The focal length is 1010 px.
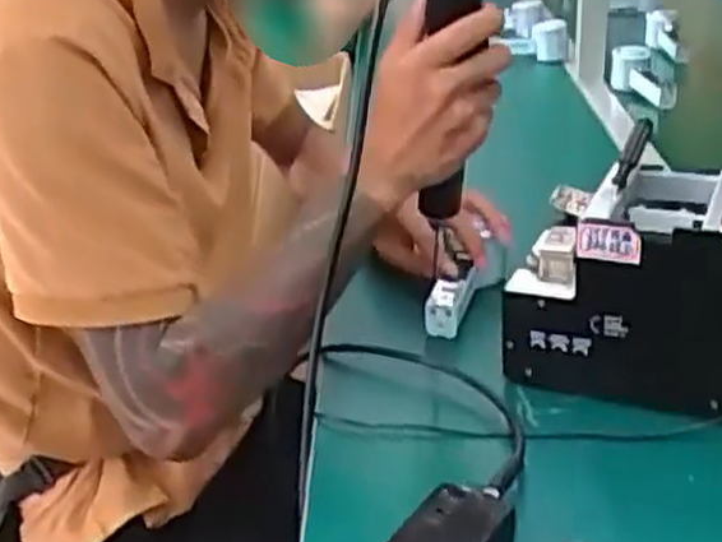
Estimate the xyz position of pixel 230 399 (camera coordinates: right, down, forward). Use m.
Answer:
(-0.099, 0.097, 0.772)

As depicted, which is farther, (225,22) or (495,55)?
(225,22)

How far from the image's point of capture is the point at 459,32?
70.2 centimetres

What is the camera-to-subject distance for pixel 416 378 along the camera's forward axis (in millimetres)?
802

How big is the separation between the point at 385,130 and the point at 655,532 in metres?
0.321

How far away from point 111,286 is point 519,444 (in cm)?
30.6

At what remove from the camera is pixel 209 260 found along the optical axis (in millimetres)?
965

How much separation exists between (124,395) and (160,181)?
0.156 meters

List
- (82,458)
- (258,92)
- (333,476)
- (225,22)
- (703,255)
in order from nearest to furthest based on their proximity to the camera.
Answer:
1. (703,255)
2. (333,476)
3. (82,458)
4. (225,22)
5. (258,92)

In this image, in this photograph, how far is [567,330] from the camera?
2.464 feet

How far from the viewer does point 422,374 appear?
79.9cm

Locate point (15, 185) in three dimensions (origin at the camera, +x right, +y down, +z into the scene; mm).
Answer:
(-237, -59, 697)

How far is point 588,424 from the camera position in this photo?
731 mm

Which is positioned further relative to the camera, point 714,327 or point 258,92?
point 258,92

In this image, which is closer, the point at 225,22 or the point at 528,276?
the point at 528,276

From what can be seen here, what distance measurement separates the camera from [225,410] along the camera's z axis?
779mm

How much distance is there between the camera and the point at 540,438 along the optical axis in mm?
727

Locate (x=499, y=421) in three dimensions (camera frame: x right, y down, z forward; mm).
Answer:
(100, 108, 732)

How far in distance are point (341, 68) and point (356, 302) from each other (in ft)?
2.811

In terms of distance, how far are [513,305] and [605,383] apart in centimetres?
8.9

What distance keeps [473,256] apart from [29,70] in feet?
1.341

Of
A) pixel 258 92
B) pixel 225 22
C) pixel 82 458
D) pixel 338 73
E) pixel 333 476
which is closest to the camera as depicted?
pixel 333 476

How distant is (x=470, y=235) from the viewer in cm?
91.4
